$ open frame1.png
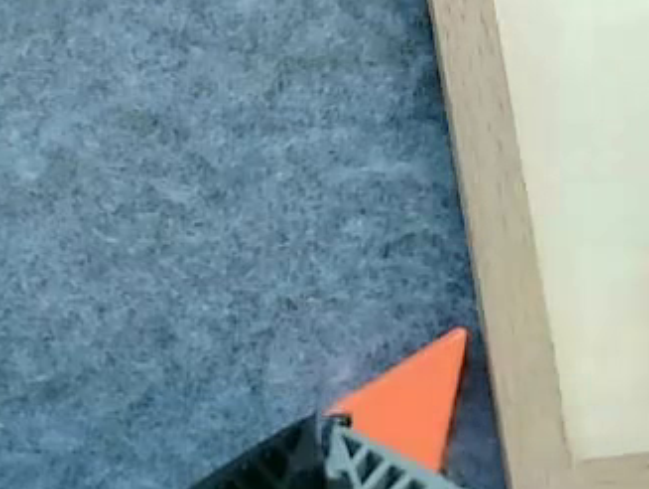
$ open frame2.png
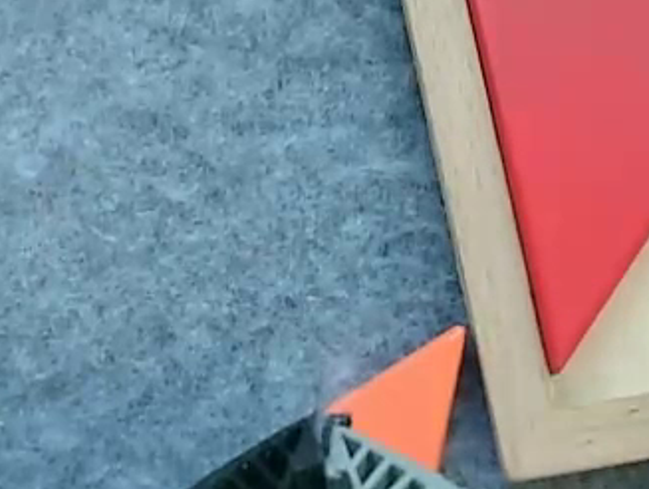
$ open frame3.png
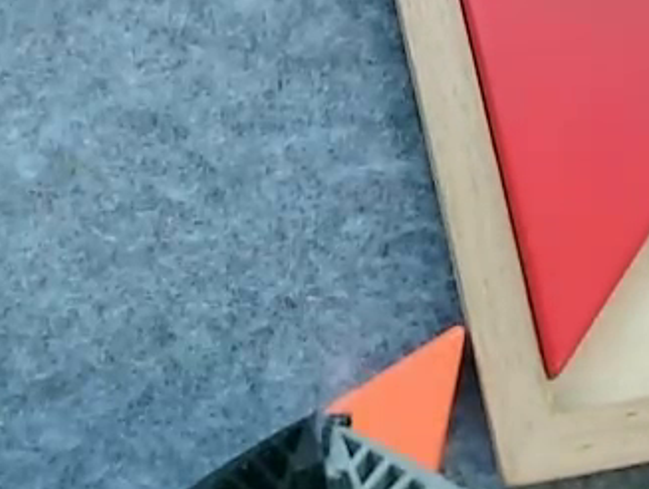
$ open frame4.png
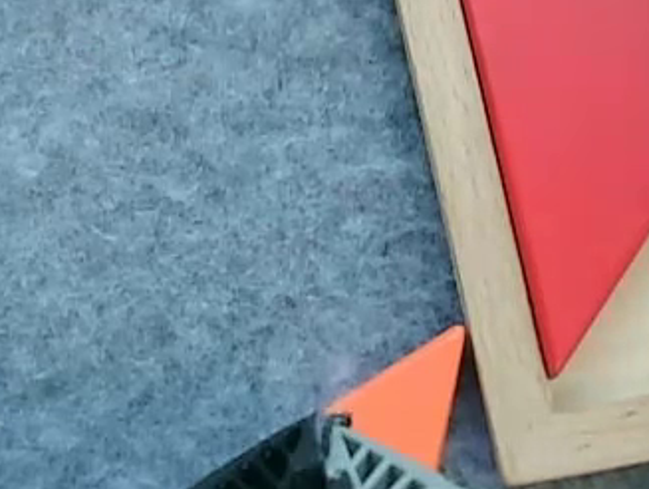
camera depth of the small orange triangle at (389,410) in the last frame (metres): 0.132
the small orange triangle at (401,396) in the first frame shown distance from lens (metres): 0.132
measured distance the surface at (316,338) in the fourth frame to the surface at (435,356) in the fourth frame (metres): 0.021
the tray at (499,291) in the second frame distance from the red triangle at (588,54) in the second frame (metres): 0.040
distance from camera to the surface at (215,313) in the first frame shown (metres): 0.147
